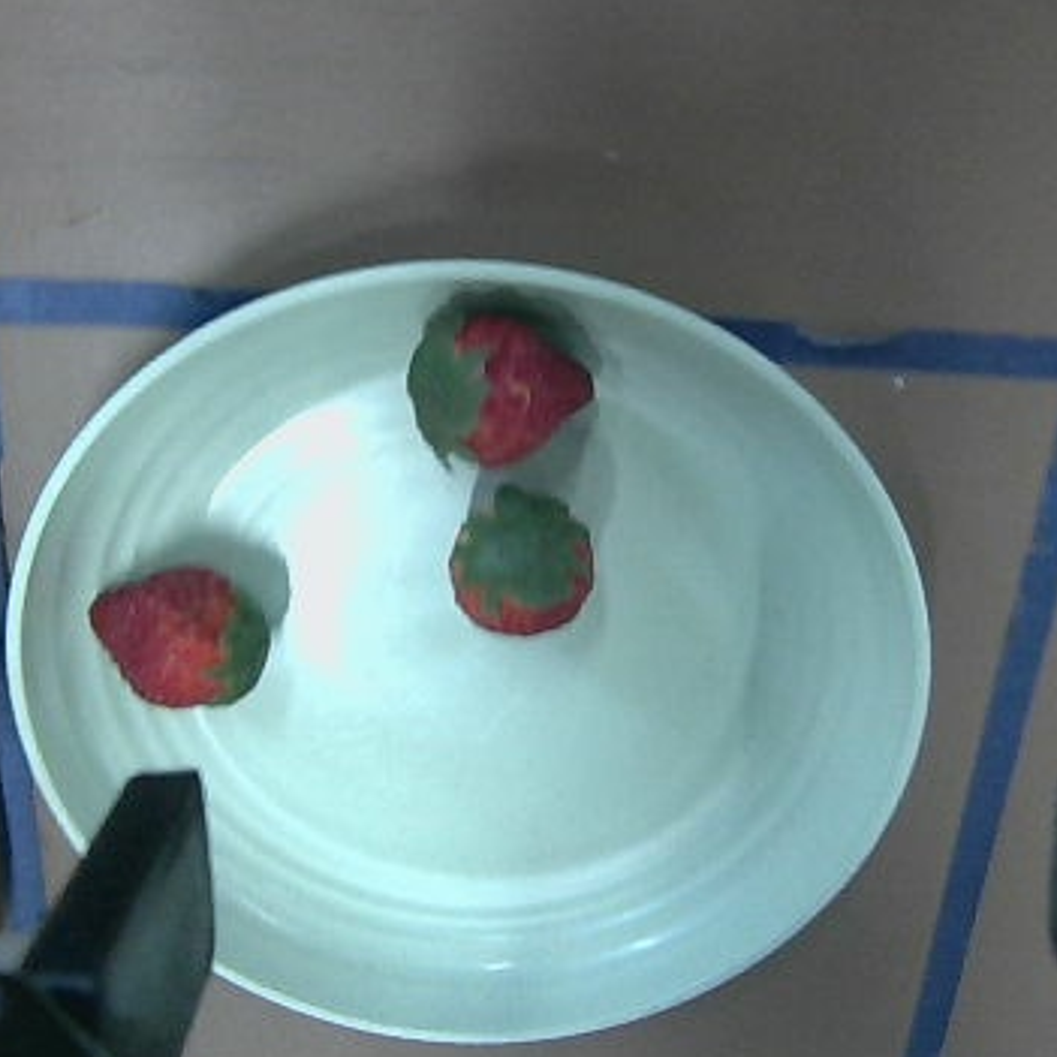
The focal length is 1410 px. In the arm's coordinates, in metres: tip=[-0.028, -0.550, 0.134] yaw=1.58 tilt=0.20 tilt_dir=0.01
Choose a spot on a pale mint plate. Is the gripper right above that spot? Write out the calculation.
Pale mint plate: at (486, 838)
Going straight down, the gripper lands at: (596, 392)
Offset right in the image ≈ -0.027 m
Offset up in the image ≈ -0.119 m
Image right, in the arm's axes = (cos(yaw), sin(yaw)) = (cos(1.58), sin(1.58)) = (-0.009, 1.000)
Image up, in the arm's axes = (-sin(yaw), cos(yaw)) = (-1.000, -0.009)
Move = offset right × image right + offset up × image up = -0.027 × (-0.009, 1.000) + (-0.119) × (-1.000, -0.009) = (0.119, -0.026) m
New position = tip + move = (-0.028, -0.550) + (0.119, -0.026) = (0.091, -0.576) m
Length of the move = √(0.119² + (-0.026)²) = 0.122 m
Lined up (within 0.02 m)? 0.122 ≥ 0.02, so no
